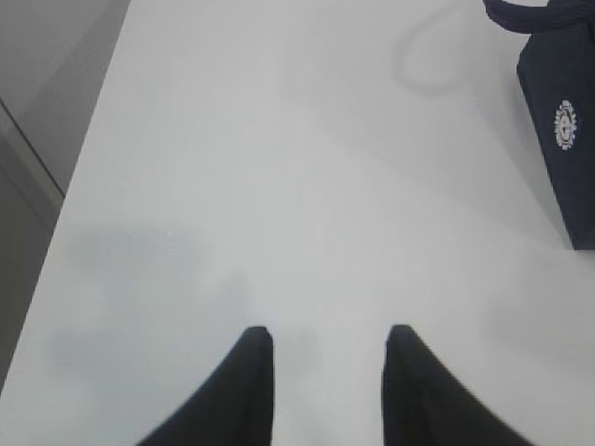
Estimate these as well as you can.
Depth reading at the spot at column 397, row 16? Tell me briefly.
Answer: 56.1 centimetres.
Measure the spot at column 498, row 270 to the spot at column 497, row 110, straight line. Tell me briefly.
Answer: Somewhere around 15.9 centimetres.
How far off is the spot at column 542, row 430 from whoever took this picture? Tell me briefly.
Answer: 32.6 centimetres, roughly.
Quick check: how far is the spot at column 429, row 303 from the spot at column 98, row 155? Tell me briefly.
Answer: Best guess: 28.9 centimetres.
What depth would a depth sensor at the camera report for the spot at column 498, row 270? Tell me briefly.
Answer: Maybe 38.8 centimetres.
From where this photo was taken, how far away is the spot at column 497, row 110? Tell me briefly.
Answer: Maybe 47.6 centimetres.
What distance separates the spot at column 457, row 299 from the camera? Tell me briefly.
Answer: I'd estimate 37.6 centimetres.
